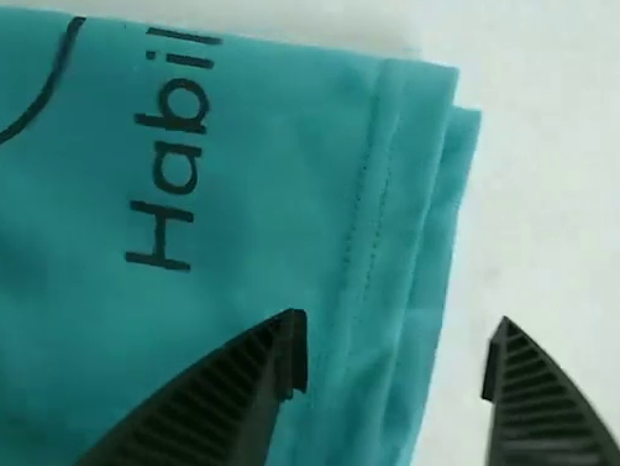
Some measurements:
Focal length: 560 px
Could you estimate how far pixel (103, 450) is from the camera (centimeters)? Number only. 8.6
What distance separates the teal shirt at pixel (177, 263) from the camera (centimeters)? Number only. 15.1
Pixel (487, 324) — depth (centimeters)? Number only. 16.3
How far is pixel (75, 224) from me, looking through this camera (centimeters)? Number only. 15.2
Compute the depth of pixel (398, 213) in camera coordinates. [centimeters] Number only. 14.2
